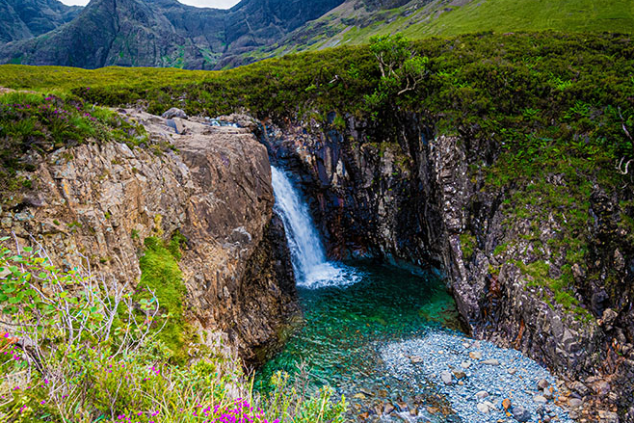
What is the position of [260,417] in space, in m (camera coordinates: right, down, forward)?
(-0.76, 2.79, 4.08)

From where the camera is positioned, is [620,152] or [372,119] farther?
[372,119]

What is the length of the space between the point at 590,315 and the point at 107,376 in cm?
1816

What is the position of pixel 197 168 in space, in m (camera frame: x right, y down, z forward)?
(-6.17, -2.23, 16.13)

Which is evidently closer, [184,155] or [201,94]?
[184,155]

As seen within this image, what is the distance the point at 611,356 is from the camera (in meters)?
12.6

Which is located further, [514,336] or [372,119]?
[372,119]

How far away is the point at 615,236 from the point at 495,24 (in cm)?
7229

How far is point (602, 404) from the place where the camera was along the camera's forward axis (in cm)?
1146

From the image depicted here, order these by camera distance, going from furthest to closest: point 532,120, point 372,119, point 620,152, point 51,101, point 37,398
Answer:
point 372,119, point 532,120, point 620,152, point 51,101, point 37,398

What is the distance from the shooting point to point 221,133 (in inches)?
793

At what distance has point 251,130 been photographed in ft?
91.2

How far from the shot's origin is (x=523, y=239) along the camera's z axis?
660 inches

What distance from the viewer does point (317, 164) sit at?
28308mm

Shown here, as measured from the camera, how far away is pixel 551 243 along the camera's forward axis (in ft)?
51.4

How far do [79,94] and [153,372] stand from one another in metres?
37.2

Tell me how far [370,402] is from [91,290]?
39.8 feet

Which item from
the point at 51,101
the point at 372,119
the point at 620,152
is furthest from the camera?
the point at 372,119

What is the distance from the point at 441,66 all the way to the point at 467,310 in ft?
71.3

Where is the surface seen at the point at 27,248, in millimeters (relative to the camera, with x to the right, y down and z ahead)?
(-3847, 492, 4220)

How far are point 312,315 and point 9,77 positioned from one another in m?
45.3

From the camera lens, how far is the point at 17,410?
130 inches

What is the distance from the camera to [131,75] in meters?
45.8
